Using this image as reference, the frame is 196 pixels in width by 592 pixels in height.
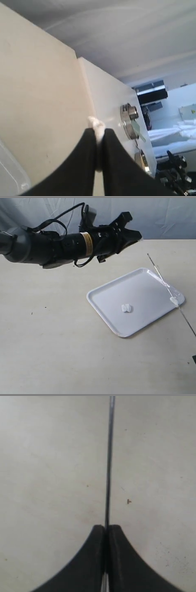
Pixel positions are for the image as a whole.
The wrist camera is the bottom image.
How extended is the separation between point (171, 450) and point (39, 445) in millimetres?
136

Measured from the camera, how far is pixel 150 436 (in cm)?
20.3

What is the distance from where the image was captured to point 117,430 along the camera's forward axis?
20.9cm

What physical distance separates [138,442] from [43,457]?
0.100 metres

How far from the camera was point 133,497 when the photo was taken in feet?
0.676

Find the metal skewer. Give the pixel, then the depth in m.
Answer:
(109, 455), 0.209 m

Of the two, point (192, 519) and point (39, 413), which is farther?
point (39, 413)

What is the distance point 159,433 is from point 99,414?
2.52 inches

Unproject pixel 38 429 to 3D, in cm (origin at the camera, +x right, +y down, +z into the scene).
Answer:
(-6.2, -6.8, 22.2)

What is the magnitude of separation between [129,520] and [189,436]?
0.100 metres

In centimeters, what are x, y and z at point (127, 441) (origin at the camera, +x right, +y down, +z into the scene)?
(3.0, -5.3, 20.7)

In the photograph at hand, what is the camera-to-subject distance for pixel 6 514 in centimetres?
22.8

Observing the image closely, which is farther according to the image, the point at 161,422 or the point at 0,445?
the point at 0,445

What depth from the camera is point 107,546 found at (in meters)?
0.104

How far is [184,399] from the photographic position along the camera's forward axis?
0.198 m

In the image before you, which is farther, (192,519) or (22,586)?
(22,586)

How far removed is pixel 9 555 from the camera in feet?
0.749

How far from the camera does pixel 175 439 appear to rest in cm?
19.9
